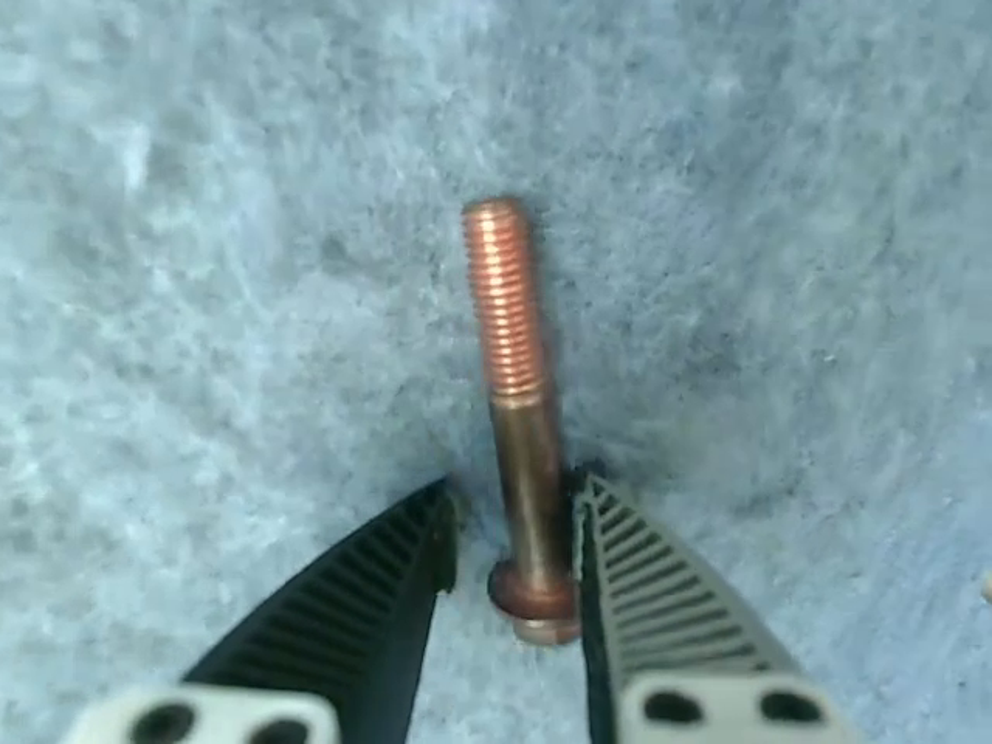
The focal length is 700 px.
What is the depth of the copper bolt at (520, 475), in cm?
11.4
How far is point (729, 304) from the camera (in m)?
0.121
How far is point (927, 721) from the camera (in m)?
0.208
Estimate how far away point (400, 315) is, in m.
0.104
